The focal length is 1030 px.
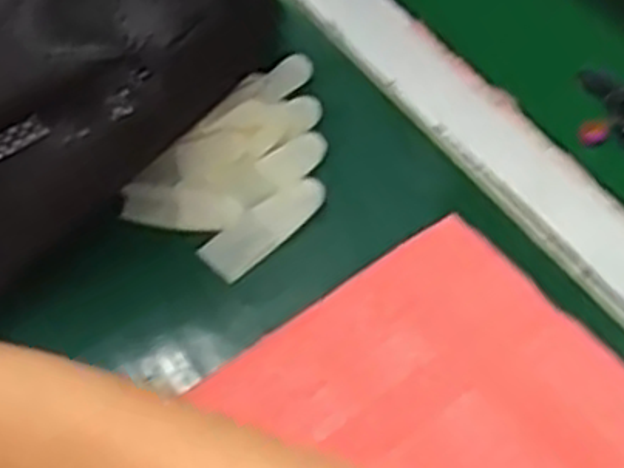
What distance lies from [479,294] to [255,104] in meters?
0.150

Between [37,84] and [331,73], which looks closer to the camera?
[37,84]

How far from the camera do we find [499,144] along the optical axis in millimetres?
483

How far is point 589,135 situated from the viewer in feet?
1.551

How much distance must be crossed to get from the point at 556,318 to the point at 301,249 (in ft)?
0.384

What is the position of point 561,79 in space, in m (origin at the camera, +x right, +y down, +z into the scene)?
(0.147, -0.091, 0.597)

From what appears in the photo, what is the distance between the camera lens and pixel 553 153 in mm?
476

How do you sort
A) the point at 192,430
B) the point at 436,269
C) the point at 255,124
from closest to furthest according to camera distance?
the point at 192,430 → the point at 436,269 → the point at 255,124

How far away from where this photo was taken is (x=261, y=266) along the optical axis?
459 millimetres

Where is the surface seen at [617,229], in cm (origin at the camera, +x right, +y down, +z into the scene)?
(13.4, -0.2, 44.4)

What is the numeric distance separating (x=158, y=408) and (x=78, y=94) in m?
0.154

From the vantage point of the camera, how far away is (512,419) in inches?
15.16

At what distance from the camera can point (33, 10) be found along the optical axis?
41.4 centimetres

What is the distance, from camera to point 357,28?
21.41 inches

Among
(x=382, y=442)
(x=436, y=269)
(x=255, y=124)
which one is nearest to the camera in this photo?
(x=382, y=442)

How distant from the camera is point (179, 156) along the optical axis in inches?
19.34

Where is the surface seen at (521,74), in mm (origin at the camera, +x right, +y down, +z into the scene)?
(124, -94, 602)

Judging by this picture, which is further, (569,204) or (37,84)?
(569,204)

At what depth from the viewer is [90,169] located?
0.441 meters

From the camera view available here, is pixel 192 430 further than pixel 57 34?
No

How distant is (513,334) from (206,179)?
0.162 m

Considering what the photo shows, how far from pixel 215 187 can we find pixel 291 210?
38 mm

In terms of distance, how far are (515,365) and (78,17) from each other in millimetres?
218
